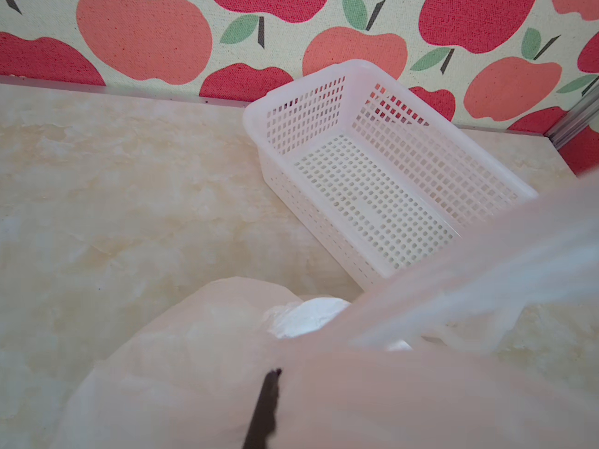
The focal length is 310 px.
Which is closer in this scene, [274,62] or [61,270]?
[61,270]

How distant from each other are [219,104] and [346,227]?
347 mm

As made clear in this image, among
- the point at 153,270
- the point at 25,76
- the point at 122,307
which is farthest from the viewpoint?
the point at 25,76

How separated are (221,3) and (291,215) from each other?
0.998 feet

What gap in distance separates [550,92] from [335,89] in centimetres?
50.2

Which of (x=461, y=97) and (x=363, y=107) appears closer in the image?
(x=363, y=107)

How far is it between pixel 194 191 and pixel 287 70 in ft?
0.874

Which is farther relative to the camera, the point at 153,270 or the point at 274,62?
the point at 274,62

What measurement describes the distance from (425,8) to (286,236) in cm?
40.2

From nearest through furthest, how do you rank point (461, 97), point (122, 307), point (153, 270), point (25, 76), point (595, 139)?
1. point (122, 307)
2. point (153, 270)
3. point (25, 76)
4. point (461, 97)
5. point (595, 139)

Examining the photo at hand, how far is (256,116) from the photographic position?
1.236ft

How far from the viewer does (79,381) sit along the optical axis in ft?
0.945

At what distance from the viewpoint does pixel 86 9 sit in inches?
16.01

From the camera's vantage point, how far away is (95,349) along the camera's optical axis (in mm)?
304

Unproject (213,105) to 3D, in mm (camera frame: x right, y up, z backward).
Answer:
(-146, 189, -510)

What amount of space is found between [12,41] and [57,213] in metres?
0.282

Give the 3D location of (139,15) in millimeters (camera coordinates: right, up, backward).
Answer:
(-232, 284, -424)

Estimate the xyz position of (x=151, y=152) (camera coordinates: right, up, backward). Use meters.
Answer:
(-0.217, 0.099, -0.436)

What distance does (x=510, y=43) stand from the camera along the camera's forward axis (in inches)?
21.99

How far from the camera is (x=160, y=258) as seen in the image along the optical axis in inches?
14.39

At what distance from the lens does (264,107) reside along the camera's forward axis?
0.386 meters

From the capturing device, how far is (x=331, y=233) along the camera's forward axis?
364 mm

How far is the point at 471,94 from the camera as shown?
0.636 metres
